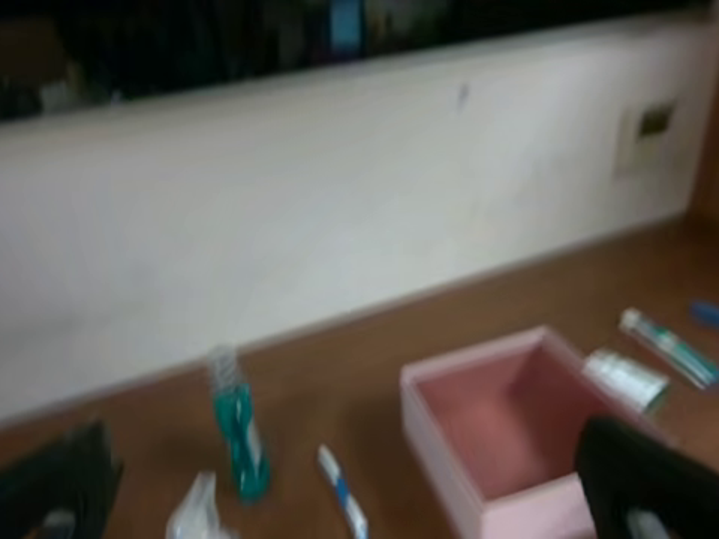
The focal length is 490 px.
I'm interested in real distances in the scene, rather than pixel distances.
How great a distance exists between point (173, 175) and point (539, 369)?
53.8 centimetres

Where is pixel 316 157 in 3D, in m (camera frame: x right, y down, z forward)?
(-0.062, -0.162, 0.708)

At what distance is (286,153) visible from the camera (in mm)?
689

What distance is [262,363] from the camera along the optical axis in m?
0.753

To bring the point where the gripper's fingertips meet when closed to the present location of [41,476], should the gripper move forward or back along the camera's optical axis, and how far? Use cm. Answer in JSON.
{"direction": "back", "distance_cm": 2.3}

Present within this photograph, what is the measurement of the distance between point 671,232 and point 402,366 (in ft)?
2.208

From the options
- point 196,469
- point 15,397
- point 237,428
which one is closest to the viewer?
point 237,428

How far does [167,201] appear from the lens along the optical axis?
0.654 meters

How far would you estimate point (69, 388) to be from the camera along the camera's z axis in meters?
0.711

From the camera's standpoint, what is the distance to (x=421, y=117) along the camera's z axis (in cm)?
74.2

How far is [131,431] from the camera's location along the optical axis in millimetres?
650

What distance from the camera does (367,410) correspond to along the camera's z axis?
63.9cm

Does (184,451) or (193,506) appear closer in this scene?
(193,506)

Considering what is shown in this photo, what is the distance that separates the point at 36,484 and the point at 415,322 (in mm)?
750

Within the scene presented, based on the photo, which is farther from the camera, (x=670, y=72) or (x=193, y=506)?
(x=670, y=72)

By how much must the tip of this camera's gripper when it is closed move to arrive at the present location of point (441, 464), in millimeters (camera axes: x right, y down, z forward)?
(84, 162, 392)

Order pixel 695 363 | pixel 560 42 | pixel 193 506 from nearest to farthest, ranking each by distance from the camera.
pixel 193 506 → pixel 695 363 → pixel 560 42

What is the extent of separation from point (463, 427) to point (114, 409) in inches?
19.33

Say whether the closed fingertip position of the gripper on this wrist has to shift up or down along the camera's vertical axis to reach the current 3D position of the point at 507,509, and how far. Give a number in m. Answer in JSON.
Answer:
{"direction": "down", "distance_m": 0.165}

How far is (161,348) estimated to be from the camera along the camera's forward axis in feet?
2.429

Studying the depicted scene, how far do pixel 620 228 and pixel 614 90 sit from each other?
0.955 ft

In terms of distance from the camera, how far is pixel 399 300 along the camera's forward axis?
870mm

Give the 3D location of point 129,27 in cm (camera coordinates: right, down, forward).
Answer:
(-27.5, -29.0, 57.4)

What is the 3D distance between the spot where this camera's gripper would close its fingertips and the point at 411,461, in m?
0.508

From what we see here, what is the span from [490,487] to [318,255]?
1.362 feet

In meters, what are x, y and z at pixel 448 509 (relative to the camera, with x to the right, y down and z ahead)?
(0.092, 0.248, 0.500)
